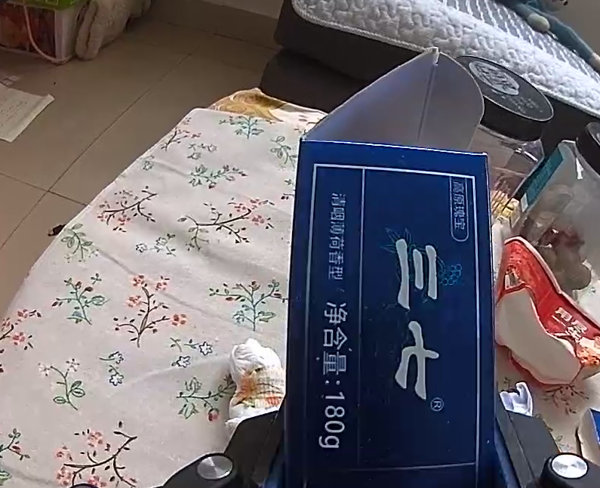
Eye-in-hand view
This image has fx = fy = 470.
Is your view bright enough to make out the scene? Yes, the scene is well lit and easy to make out.
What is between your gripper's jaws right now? a dark blue box
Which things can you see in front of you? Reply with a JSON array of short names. ["blue box", "floral tablecloth", "red and white packet", "clear jar with a black lid", "mattress", "stuffed toy", "tiled floor"]
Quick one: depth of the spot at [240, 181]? 427 millimetres
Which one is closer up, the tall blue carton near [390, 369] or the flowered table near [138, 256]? the tall blue carton
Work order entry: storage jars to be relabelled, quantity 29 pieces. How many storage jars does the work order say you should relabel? The work order says 29 pieces.
